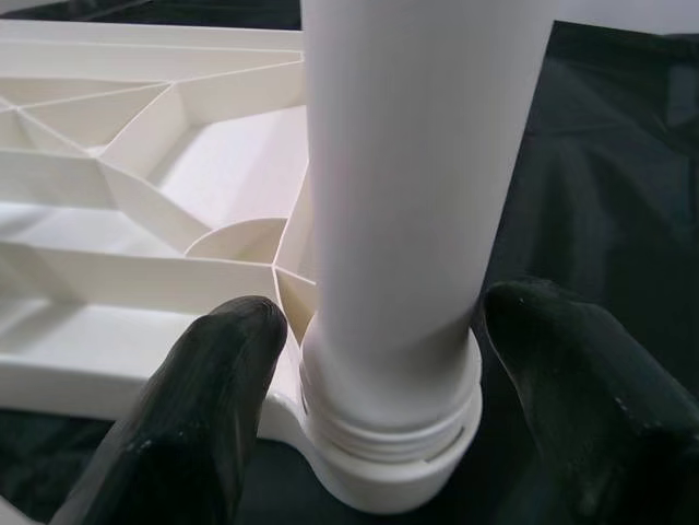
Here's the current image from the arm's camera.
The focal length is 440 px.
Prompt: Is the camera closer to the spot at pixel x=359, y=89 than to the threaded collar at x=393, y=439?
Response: yes

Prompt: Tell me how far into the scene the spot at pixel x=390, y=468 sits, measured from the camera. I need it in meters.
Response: 0.100 meters

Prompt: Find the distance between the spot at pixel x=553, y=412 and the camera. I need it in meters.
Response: 0.073 meters

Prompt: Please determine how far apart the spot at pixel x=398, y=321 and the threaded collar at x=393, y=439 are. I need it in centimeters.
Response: 3.2 centimeters

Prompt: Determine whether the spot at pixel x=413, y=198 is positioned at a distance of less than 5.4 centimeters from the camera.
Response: no

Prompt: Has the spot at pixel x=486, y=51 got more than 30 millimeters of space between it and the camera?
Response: yes

